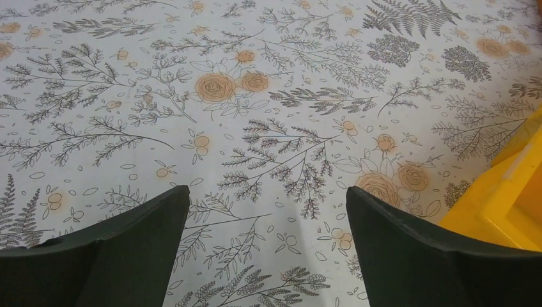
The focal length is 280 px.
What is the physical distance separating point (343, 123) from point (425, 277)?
20.4cm

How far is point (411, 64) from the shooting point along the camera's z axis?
320 millimetres

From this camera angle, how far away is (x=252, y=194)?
22.0cm

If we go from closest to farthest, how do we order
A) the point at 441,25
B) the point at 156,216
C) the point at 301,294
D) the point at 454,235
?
1. the point at 454,235
2. the point at 156,216
3. the point at 301,294
4. the point at 441,25

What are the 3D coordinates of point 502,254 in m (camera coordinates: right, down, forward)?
(0.051, 0.022, 0.060)

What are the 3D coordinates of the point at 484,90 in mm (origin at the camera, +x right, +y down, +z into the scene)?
(242, -75, 310)

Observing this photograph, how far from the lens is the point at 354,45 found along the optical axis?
32.8 centimetres

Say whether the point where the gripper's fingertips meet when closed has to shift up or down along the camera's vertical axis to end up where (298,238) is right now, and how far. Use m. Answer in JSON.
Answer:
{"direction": "down", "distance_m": 0.043}

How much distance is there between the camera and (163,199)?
0.119m

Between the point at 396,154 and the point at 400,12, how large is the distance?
240 mm

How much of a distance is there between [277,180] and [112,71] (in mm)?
199

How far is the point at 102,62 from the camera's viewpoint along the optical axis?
0.278 metres

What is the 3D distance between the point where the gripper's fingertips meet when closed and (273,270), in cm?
7.6

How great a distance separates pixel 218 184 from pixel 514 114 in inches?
12.65

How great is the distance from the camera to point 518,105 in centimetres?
30.3

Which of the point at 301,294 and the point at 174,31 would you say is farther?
the point at 174,31

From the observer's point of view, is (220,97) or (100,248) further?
(220,97)

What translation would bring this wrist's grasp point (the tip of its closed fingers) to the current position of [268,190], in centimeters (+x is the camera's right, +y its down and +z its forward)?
(-0.1, 0.9, 7.4)

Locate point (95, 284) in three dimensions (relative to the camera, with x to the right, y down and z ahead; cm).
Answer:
(-4.6, 3.3, 7.0)

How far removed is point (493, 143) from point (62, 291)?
34.3 cm

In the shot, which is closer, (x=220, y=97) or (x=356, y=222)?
(x=356, y=222)

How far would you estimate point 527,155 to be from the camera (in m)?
0.165

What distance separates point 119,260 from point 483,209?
0.170 metres

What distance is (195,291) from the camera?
0.182 meters

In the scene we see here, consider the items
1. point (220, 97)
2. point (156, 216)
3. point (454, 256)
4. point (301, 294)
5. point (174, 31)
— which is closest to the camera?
point (454, 256)

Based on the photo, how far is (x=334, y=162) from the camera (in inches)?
9.56

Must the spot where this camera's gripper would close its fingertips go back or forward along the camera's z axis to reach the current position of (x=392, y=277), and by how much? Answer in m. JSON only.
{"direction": "back", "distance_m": 0.054}
